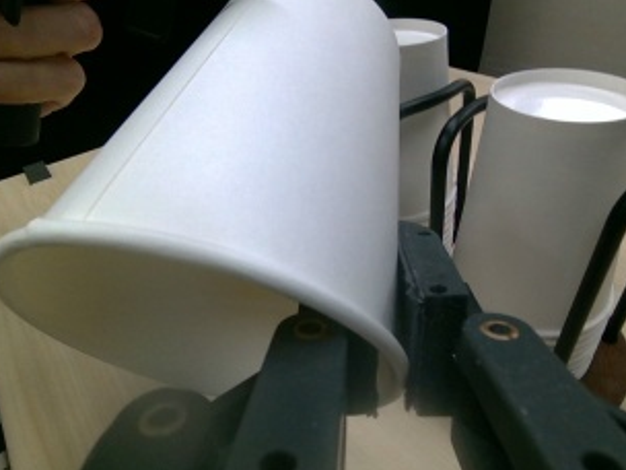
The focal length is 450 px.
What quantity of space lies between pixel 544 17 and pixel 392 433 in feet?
5.551

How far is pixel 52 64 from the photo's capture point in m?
0.196

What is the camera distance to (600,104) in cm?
14.9

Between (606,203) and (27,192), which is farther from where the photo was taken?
(27,192)

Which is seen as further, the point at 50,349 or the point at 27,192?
the point at 27,192

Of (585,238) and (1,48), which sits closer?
(585,238)

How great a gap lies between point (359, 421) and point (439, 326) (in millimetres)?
164

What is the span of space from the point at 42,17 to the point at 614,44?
164.4cm

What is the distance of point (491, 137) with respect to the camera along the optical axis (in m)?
0.162

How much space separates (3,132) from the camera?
20.1 cm

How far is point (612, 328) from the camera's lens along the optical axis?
0.722 ft

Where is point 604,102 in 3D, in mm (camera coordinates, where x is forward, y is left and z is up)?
(150, -103, 47)

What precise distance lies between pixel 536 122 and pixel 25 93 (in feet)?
0.657

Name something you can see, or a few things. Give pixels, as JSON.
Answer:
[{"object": "tilted paper cup", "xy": [233, 190]}]

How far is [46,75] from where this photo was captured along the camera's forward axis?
19.4 cm

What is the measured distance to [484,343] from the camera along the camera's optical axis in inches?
2.49

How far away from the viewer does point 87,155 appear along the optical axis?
20.06 inches

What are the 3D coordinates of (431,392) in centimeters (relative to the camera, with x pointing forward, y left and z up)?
(7.5, -2.0, -2.7)
